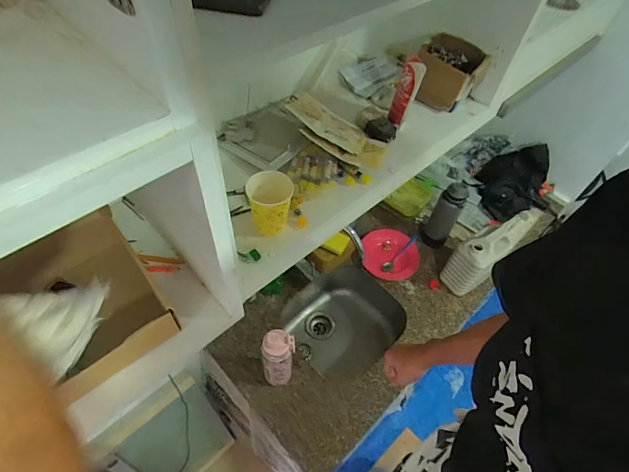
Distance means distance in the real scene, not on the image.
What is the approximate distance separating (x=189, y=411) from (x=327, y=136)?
1.560m

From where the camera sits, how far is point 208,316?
1.934ft

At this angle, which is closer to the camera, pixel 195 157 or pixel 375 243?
pixel 195 157

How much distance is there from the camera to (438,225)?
150.6 centimetres

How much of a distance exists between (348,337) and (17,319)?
4.435 ft

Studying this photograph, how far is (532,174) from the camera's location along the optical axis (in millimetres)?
1622

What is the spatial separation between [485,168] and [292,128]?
128.9 cm

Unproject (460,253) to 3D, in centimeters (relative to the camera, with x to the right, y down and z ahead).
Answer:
(47.5, 5.6, 124.1)

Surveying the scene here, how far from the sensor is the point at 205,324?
0.594m

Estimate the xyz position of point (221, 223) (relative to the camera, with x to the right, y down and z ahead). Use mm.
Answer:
(-106, -14, 433)

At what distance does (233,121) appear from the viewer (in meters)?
0.771

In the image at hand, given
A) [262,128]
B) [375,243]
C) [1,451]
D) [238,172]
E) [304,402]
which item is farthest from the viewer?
[375,243]

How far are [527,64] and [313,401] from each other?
1.076 meters

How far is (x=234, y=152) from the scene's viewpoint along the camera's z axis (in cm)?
73.1

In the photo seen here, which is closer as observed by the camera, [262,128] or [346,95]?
[262,128]

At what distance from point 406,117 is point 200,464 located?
5.911 ft

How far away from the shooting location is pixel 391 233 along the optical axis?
150.0cm

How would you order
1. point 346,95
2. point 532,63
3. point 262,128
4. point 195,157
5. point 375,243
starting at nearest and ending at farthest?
point 195,157 → point 262,128 → point 346,95 → point 532,63 → point 375,243

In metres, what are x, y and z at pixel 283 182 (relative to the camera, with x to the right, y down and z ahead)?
(-0.047, -0.081, 0.574)

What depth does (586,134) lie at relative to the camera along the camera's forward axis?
1.573m

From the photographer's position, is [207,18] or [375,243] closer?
[207,18]

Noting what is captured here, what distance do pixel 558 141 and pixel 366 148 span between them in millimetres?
1294

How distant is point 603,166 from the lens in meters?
1.589
